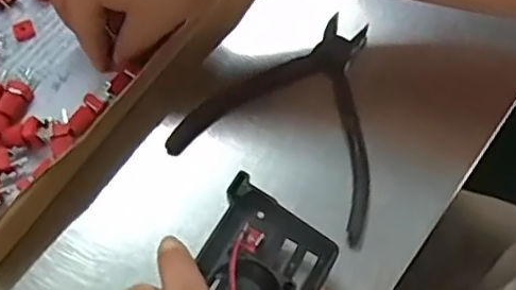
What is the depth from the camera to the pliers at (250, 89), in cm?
40.3
